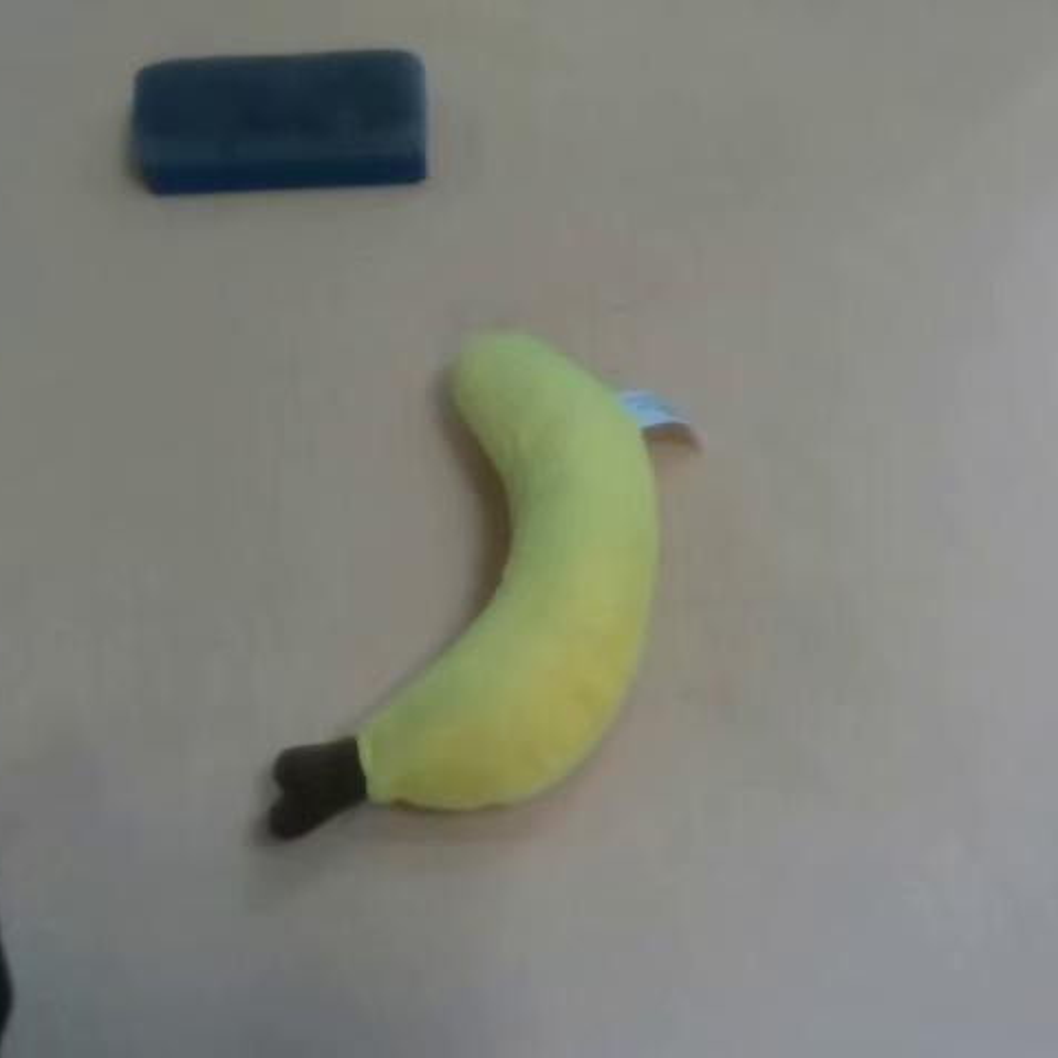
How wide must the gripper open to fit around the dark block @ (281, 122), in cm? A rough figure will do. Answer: My estimate is 5 cm.
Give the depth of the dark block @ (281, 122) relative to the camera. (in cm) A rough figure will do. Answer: Around 52 cm.
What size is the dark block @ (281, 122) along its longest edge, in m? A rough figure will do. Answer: Roughly 0.11 m.
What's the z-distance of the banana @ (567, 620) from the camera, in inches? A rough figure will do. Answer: I'd say 15 in.
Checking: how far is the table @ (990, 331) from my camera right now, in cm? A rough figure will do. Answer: Its depth is about 50 cm.
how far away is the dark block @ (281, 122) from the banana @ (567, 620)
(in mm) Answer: Best guess: 258 mm.
